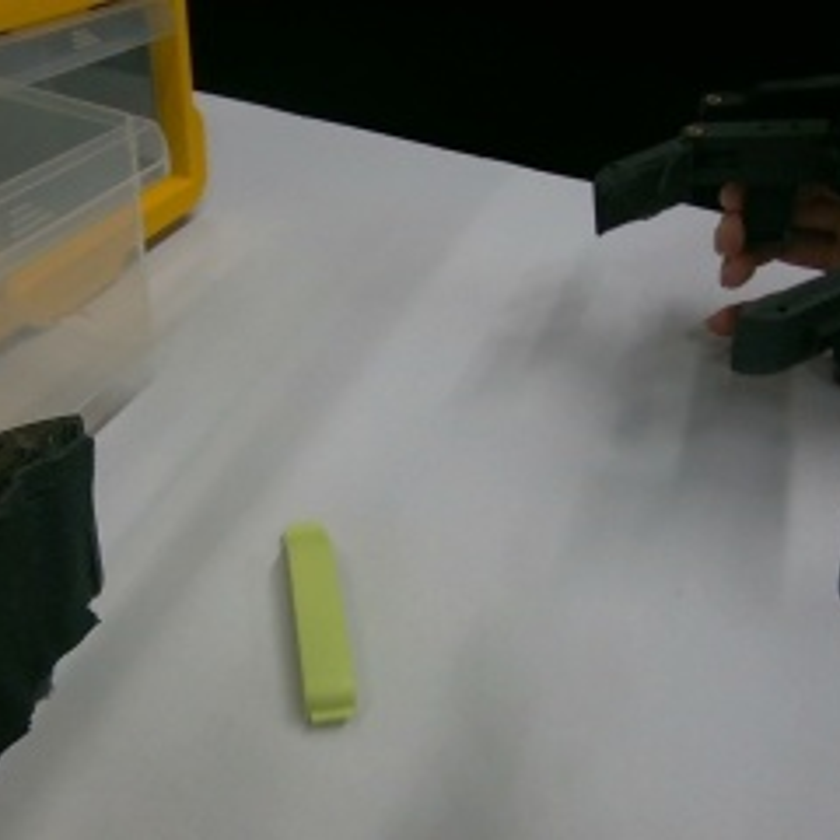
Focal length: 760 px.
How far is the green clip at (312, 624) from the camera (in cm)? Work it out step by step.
Actual size: about 1.6 cm
Edges: (290, 627), (349, 620)
Size in the image = sqrt((349 - 290)^2 + (627 - 620)^2) = 59 px
Distance = focal length * actual size / size in the image = 760 * 1.6 / 59 = 20.6 cm
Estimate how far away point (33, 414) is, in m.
0.224
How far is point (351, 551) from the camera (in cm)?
23.8
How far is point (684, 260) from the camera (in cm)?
40.7
